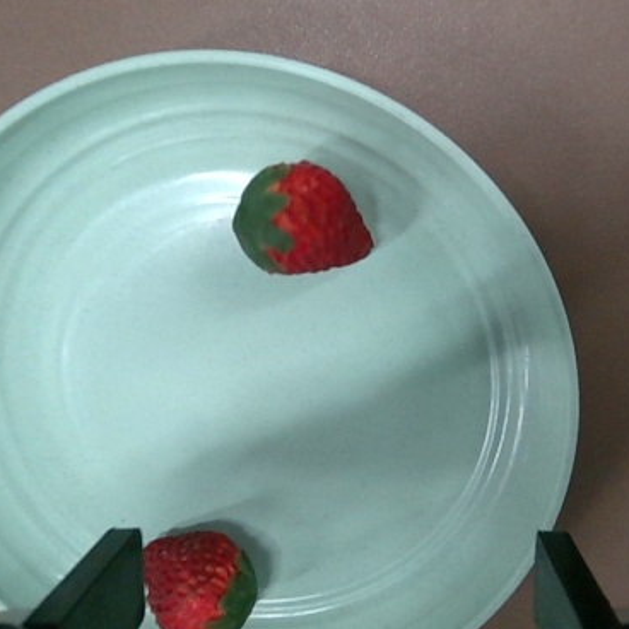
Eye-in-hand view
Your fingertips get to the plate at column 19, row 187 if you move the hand 92 millimeters to the left, 90 millimeters up and 28 millimeters forward.
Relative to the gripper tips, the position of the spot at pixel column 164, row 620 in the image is lower.
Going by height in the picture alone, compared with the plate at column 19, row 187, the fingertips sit lower.
